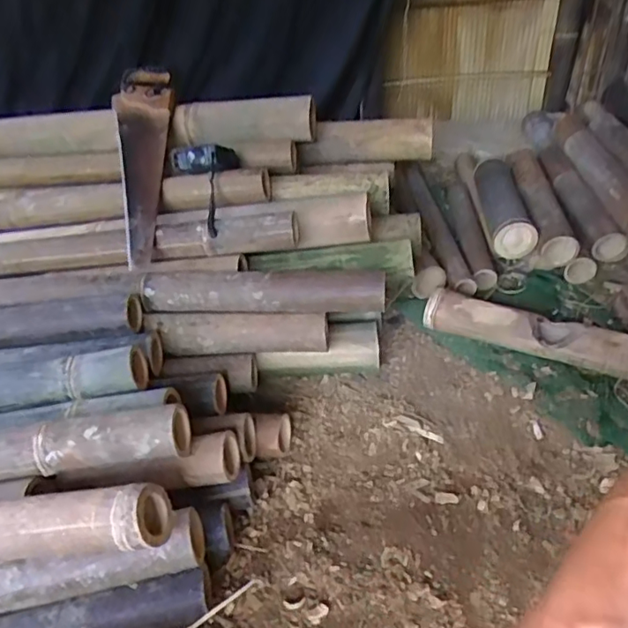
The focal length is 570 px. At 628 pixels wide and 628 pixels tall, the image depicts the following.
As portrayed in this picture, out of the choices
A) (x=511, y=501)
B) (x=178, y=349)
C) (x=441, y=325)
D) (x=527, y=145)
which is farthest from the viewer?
(x=527, y=145)

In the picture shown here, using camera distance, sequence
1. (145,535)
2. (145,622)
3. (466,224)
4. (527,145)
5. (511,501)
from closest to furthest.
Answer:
(145,535), (145,622), (511,501), (466,224), (527,145)

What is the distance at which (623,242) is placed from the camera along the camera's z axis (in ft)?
3.254

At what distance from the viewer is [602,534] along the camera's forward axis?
364 mm

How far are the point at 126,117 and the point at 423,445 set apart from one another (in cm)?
76.0

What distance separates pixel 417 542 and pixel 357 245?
44.8 centimetres

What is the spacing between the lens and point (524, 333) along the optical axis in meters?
0.883

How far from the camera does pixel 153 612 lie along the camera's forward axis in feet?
1.915

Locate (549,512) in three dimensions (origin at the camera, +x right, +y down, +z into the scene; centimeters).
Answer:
(29.1, 24.5, 70.4)

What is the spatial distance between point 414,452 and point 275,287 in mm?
298

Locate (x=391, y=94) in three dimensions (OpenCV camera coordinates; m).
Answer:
(0.258, -0.734, 1.911)

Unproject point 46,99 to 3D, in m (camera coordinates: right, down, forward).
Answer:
(-0.751, -0.603, 1.602)

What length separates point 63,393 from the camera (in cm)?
71.3

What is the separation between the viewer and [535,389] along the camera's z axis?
84.8 cm

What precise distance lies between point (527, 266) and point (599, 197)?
18.6 centimetres

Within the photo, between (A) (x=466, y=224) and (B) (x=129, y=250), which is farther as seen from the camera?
(A) (x=466, y=224)

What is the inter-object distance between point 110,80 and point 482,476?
1.401 meters

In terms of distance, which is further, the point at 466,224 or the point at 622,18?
the point at 622,18

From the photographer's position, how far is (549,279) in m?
1.038

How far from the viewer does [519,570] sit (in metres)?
0.644

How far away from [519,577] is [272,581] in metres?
0.280

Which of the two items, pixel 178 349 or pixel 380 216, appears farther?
pixel 380 216

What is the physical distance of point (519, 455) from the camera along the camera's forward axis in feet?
2.541
